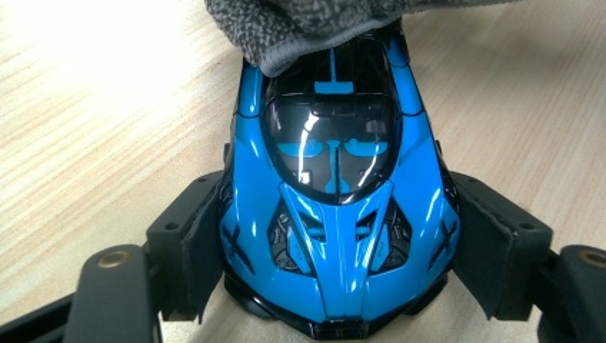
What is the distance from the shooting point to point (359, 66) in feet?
0.289

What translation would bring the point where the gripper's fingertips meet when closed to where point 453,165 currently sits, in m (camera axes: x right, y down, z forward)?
(0.049, -0.010, 0.007)

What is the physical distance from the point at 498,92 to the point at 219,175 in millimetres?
129

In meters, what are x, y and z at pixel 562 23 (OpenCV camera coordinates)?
(0.139, -0.080, 0.166)

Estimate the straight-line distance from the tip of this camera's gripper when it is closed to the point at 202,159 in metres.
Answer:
0.051

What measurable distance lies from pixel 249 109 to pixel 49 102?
0.340 feet

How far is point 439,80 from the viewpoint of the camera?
143 millimetres

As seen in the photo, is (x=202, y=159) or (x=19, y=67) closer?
(x=202, y=159)

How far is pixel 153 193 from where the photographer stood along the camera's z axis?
0.113m

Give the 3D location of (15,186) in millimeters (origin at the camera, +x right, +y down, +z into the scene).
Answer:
(-107, 5, 114)

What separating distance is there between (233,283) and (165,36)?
5.36 inches

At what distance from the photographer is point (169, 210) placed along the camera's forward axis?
7.1 centimetres

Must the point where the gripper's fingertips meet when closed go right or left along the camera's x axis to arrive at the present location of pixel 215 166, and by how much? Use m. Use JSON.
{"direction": "left", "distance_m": 0.043}

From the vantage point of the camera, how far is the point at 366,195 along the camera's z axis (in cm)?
7.7

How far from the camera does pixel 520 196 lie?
11.4 cm

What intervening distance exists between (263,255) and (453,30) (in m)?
0.156

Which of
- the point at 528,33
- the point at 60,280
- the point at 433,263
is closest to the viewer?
the point at 433,263

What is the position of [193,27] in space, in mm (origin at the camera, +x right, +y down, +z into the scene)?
(-57, -75, 162)

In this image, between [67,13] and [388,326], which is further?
[67,13]

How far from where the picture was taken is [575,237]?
0.347 ft

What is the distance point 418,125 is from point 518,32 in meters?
0.125

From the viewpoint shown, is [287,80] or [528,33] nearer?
[287,80]

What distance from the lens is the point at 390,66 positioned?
0.097m

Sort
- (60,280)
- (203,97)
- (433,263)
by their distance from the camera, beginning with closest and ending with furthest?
(433,263) < (60,280) < (203,97)

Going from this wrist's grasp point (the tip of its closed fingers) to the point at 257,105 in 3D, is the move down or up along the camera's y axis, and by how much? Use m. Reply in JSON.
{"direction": "up", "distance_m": 0.028}

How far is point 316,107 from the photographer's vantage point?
3.32 inches

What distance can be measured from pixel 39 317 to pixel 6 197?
0.283ft
